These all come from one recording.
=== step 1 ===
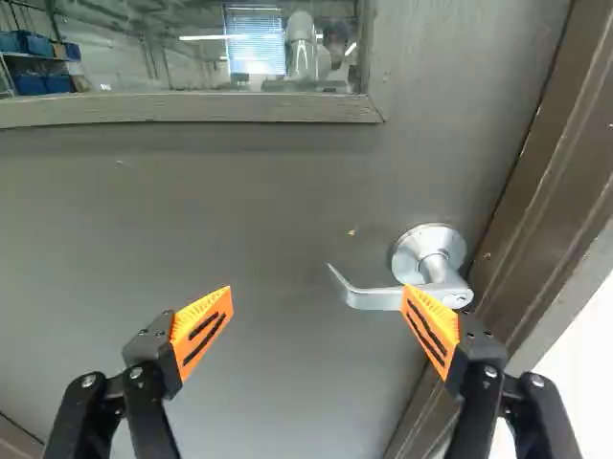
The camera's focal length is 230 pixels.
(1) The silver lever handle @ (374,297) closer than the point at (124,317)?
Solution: yes
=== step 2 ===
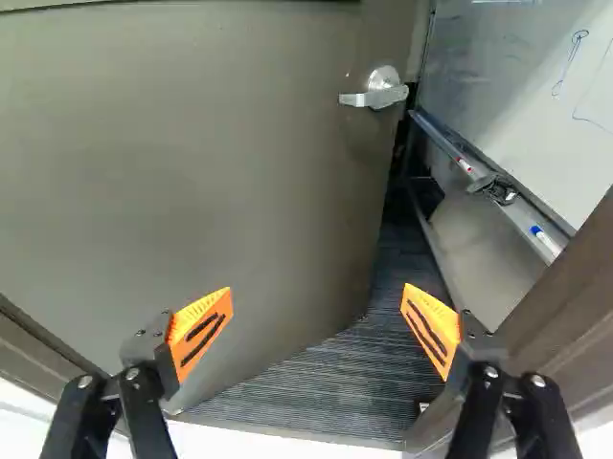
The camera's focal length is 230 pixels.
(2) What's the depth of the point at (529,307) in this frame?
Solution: 27.9 centimeters
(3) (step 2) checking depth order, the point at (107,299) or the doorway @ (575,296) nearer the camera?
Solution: the doorway @ (575,296)
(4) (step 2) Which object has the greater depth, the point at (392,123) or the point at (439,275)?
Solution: the point at (439,275)
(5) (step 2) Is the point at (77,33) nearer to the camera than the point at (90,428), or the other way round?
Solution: the point at (90,428)
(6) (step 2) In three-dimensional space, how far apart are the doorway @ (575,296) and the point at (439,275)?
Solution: 121.4 centimeters
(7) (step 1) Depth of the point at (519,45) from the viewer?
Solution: 17.7 centimeters
